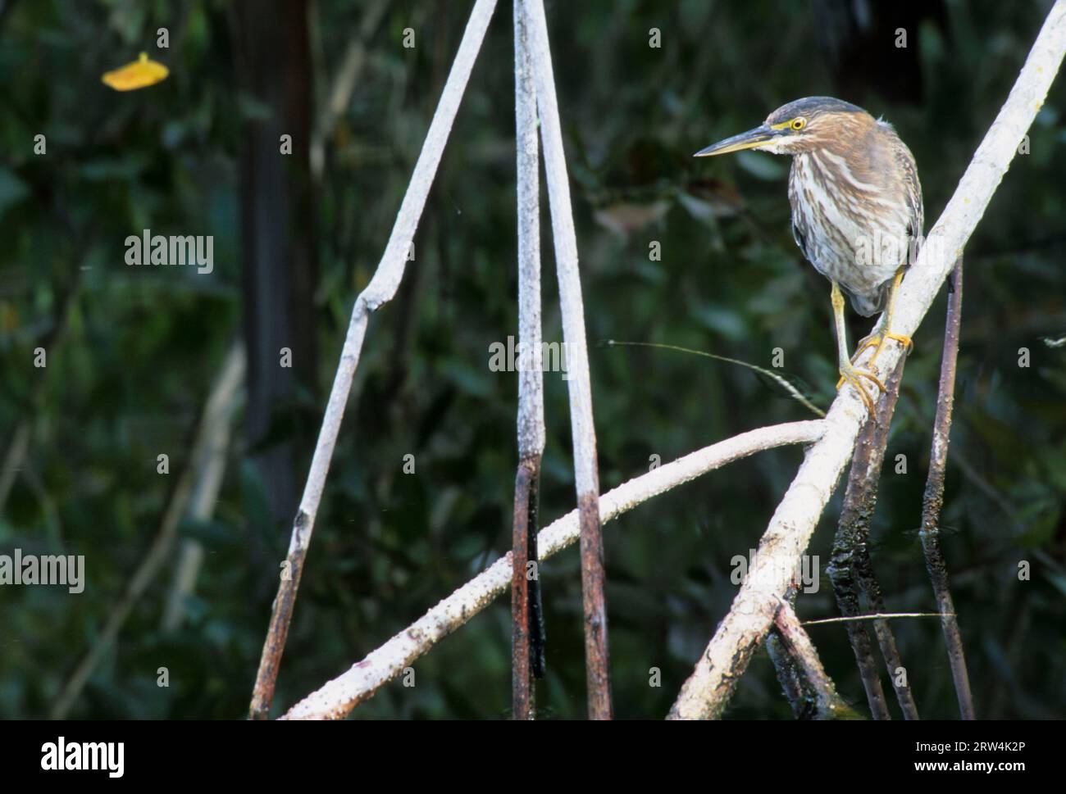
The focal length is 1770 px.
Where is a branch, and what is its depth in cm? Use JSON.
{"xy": [547, 545], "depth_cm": 126.5}
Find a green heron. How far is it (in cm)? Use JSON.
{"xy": [845, 208], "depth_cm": 153.7}
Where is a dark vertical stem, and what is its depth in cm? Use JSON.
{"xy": [938, 493], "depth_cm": 159.1}
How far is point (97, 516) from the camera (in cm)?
199.5
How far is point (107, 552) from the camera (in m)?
1.995
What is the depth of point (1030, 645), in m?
1.714
